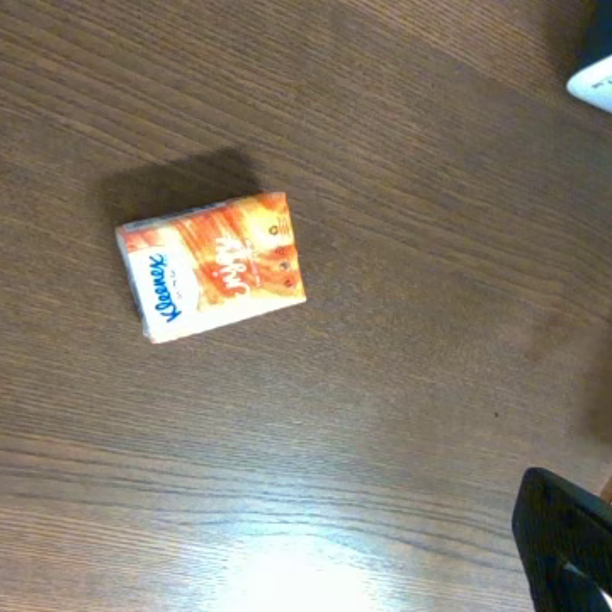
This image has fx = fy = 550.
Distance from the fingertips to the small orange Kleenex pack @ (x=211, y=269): 15 cm.
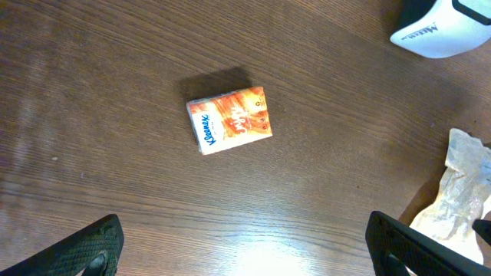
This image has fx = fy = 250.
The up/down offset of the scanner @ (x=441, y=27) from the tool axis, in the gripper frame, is 6 cm up.
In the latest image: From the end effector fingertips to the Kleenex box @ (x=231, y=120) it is 16 cm.
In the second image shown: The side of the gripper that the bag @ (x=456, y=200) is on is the right.
